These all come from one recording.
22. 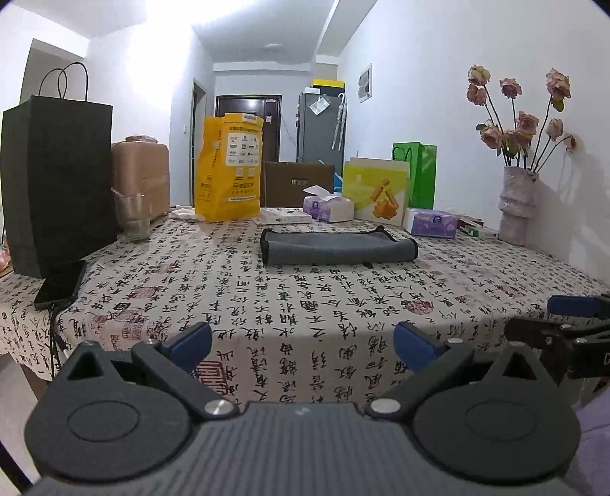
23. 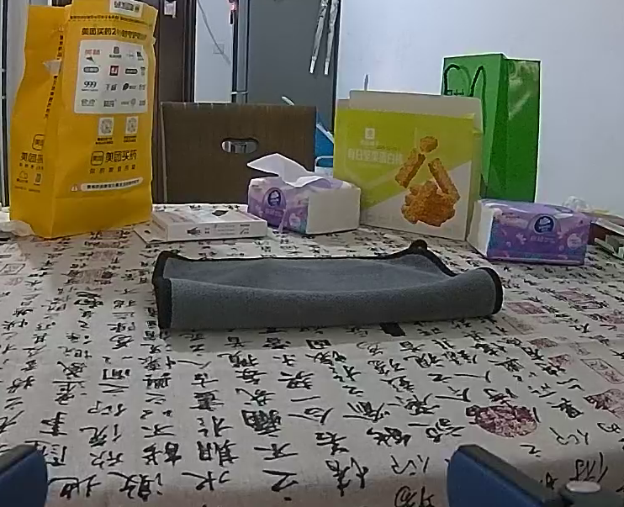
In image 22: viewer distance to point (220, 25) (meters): 2.6
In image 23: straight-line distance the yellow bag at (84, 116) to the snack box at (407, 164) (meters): 0.4
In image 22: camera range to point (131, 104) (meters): 2.4
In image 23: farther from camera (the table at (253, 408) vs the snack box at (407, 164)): snack box
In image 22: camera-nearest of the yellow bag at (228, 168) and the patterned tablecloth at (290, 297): patterned tablecloth
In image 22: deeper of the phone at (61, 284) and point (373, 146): point (373, 146)
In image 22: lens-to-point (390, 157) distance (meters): 2.0
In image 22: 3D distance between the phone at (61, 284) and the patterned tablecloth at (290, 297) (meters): 0.4
